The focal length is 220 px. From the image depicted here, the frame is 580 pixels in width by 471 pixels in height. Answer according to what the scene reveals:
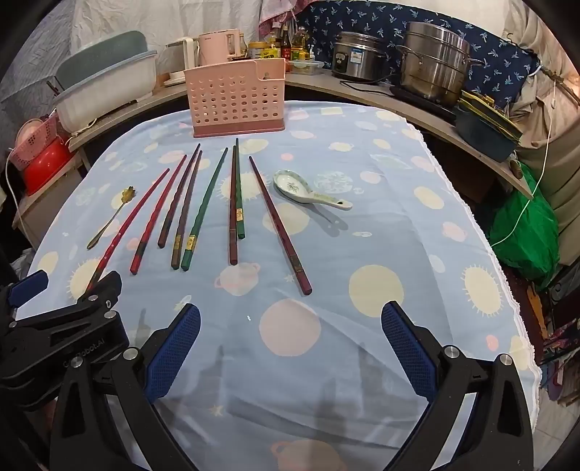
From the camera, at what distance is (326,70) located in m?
1.048

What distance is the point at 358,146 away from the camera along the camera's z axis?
1.143 ft

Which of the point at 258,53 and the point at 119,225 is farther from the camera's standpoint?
the point at 258,53

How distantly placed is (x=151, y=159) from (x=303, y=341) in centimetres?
40.0

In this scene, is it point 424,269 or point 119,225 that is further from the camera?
point 119,225

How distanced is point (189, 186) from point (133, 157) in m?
0.222

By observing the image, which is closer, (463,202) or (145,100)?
(463,202)

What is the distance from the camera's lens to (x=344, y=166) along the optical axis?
1.019 feet

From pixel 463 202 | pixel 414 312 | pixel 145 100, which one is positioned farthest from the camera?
pixel 145 100

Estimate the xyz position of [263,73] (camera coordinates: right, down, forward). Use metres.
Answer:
(-0.055, -0.336, 0.349)

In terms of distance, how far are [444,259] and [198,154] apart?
1.293 feet

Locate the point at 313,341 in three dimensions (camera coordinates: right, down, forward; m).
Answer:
(0.017, 0.074, 0.158)

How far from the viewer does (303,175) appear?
296 millimetres

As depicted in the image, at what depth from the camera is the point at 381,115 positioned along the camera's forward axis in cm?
44.5

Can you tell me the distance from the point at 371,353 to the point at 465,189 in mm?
772

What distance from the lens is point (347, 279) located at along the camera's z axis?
0.640ft

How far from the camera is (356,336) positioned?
0.159 m

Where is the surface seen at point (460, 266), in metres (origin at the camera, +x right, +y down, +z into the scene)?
(0.187, 0.025, 0.197)

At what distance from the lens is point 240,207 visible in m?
0.250

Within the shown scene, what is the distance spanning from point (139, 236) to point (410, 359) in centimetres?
28.4

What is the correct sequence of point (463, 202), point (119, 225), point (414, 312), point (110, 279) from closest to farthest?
point (110, 279) → point (414, 312) → point (119, 225) → point (463, 202)

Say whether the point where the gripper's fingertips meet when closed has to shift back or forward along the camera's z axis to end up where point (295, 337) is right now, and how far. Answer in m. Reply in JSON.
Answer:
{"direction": "forward", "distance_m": 0.032}

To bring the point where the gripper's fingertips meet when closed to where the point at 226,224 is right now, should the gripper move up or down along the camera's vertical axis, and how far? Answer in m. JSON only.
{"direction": "up", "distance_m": 0.058}

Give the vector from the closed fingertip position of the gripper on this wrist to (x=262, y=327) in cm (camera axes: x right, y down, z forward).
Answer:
(-2.4, 2.9, 3.7)

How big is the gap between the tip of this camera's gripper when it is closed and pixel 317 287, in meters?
0.064

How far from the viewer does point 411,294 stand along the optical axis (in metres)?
0.180

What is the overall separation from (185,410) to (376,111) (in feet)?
2.087
